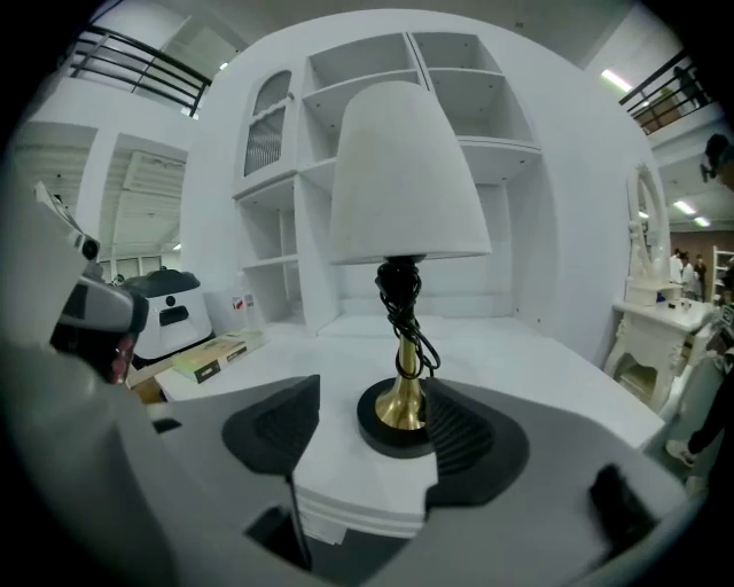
* **table lamp position in the image:** x=403, y=208
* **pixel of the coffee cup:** Not in view.
* **distance the spot at pixel x=381, y=283 to the spot at pixel x=512, y=386:** 30cm.
